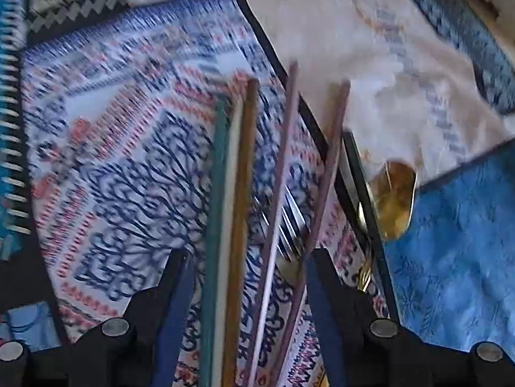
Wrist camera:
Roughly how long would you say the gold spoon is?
1.8 inches, roughly.
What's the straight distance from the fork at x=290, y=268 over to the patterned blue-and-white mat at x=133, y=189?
Roughly 3.7 inches in a straight line.
